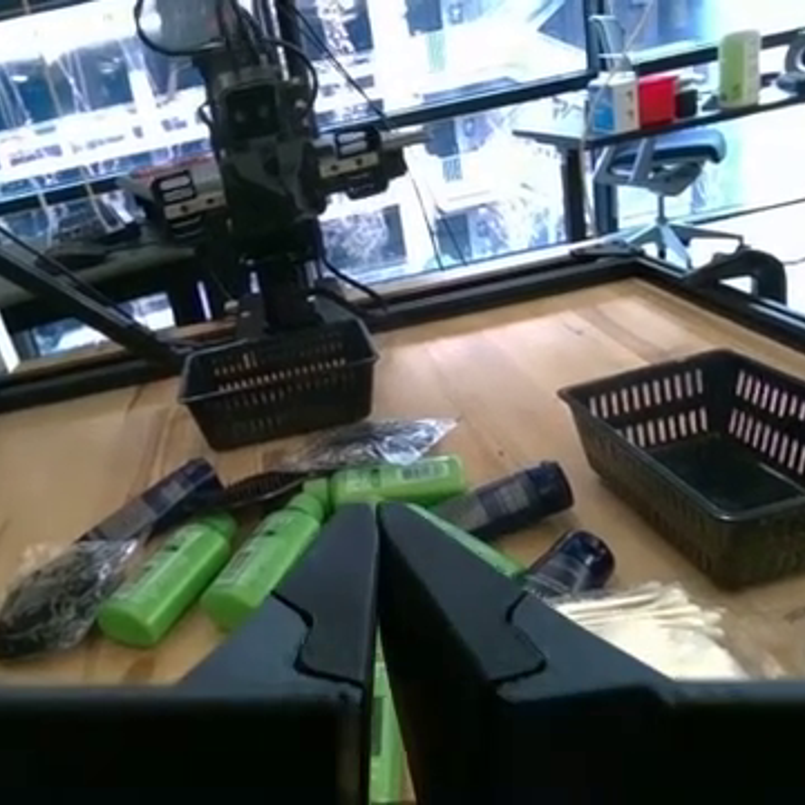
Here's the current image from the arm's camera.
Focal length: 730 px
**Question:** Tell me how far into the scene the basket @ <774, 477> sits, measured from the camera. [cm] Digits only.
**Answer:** 39.9

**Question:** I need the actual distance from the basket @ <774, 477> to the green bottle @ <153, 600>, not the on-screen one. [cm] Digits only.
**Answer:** 34.5

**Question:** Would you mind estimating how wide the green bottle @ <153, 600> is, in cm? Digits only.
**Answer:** 3.4

